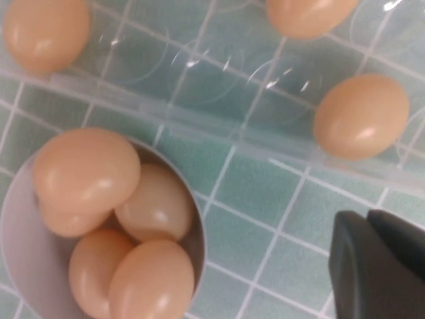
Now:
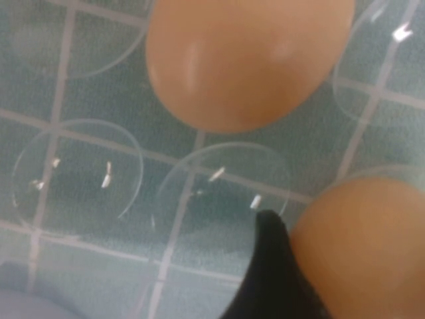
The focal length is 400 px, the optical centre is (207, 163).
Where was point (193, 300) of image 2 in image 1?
[247, 170]
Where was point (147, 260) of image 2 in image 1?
[225, 140]
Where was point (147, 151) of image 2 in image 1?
[239, 71]
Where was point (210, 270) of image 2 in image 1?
[262, 151]
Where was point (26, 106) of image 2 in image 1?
[178, 37]
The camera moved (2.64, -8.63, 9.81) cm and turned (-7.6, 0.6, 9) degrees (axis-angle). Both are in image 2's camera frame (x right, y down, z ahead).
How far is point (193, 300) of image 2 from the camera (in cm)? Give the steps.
Same point in image 1: (247, 170)
Lens distortion: small
Corrected for the turn = (247, 170) rotated by (7.6, -0.6, -9) degrees = (239, 111)
Disparity in y = 111 - 300 = -189 px
Pixels from centre = 111 - 163 = -52 px
Depth = (focal length * move down - pixels from centre * move ahead) / disparity = (400 * (-8.63) - (-52) * 9.81) / (-189) = (-3452 - (-510.12)) / (-189) = -2941.88 / (-189) = 15.6 cm
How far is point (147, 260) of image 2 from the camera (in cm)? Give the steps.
Same point in image 1: (225, 140)
Lens distortion: small
Corrected for the turn = (225, 140) rotated by (7.6, -0.6, -9) degrees = (213, 84)
Disparity in y = 84 - 260 = -176 px
Pixels from centre = 84 - 163 = -79 px
Depth = (focal length * move down - pixels from centre * move ahead) / disparity = (400 * (-8.63) - (-79) * 9.81) / (-176) = (-3452 - (-774.99)) / (-176) = -2677.01 / (-176) = 15.2 cm
